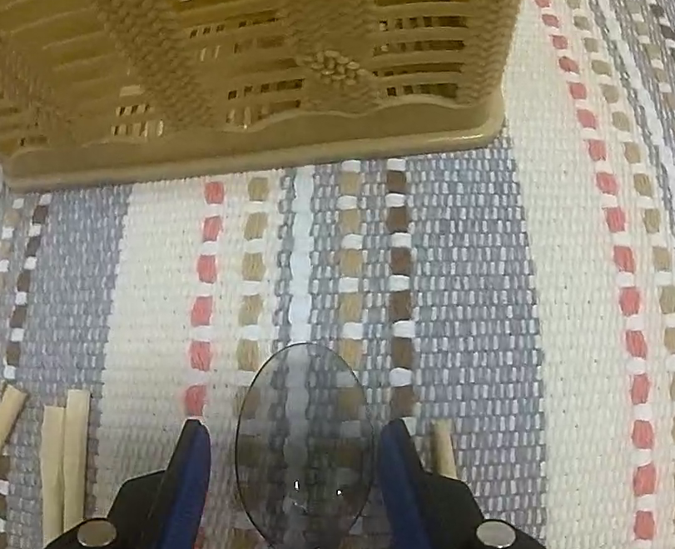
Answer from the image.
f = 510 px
How far back from the lens is pixel (x=270, y=513)? Tell me briefly.
Answer: That's 12.1 cm.
whats closer to the camera pixel (x=523, y=540) or pixel (x=184, y=393)
Tell me briefly.
Answer: Pixel (x=523, y=540) is nearer.
What's the depth of pixel (x=160, y=326) in this frame? Tell me briefly.
Answer: 14.3 cm, roughly.
How far away from the viewer does pixel (x=450, y=12) sit? Tell me briefly.
Answer: 10.9 cm or so.
